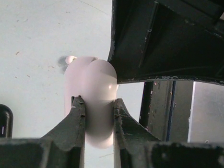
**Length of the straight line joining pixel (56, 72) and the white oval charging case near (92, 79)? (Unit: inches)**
8.4 inches.

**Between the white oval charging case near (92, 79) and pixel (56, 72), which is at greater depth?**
Pixel (56, 72).

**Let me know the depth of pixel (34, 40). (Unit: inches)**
12.4 inches.

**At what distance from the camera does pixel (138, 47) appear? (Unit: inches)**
4.8 inches.

